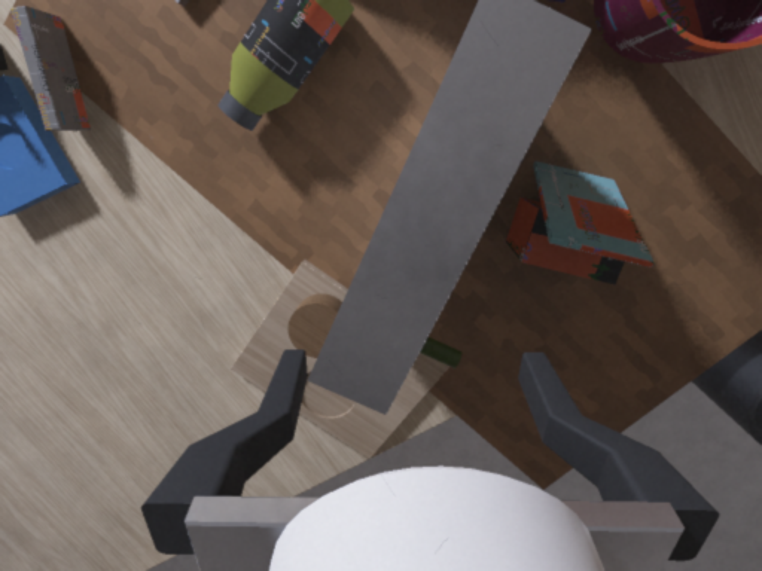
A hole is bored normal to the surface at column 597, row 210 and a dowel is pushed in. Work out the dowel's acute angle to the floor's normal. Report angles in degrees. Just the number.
68
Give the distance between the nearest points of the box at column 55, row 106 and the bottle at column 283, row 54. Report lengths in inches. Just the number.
5
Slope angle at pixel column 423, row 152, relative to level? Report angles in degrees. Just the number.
0
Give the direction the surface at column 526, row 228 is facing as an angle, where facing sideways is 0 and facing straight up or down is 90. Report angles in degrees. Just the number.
1
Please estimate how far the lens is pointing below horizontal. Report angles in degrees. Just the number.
72
